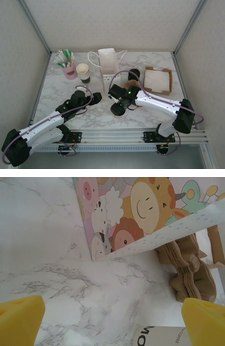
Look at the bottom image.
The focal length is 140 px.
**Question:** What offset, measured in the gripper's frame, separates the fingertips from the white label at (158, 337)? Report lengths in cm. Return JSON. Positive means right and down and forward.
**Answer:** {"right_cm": 6.8, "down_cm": 13.0, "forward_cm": 5.6}

